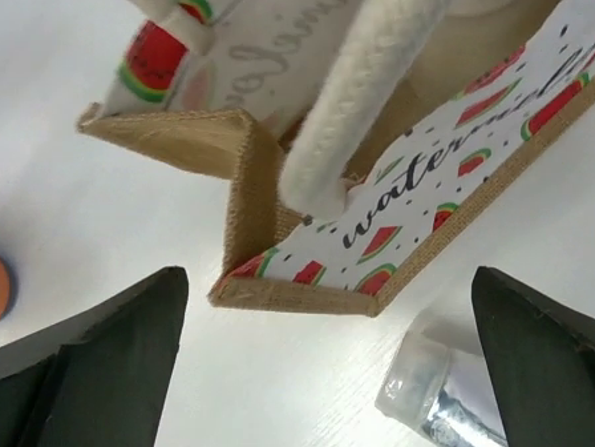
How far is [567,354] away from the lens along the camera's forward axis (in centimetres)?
8.7

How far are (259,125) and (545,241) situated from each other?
19.0cm

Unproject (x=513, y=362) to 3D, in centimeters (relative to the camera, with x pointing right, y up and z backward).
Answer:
(4.9, -3.1, -11.5)

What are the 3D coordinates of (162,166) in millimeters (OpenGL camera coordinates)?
(-95, 40, -374)

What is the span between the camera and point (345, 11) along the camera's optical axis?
0.882ft

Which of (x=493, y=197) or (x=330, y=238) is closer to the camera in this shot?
(x=330, y=238)

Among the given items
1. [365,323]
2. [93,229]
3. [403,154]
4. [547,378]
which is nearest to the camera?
[547,378]

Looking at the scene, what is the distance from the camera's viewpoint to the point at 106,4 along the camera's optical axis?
0.40 meters

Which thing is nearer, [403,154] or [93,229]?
[403,154]

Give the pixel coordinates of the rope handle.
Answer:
[367, 72]

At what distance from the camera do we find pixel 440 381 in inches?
10.28

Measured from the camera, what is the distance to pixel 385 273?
0.30 metres

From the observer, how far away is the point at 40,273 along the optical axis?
0.41m

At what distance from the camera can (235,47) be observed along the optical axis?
0.24m

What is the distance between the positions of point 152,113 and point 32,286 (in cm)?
26.9

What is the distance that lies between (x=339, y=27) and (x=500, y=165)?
11.9 cm

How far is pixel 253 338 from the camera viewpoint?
13.58 inches

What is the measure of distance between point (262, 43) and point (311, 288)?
119 millimetres
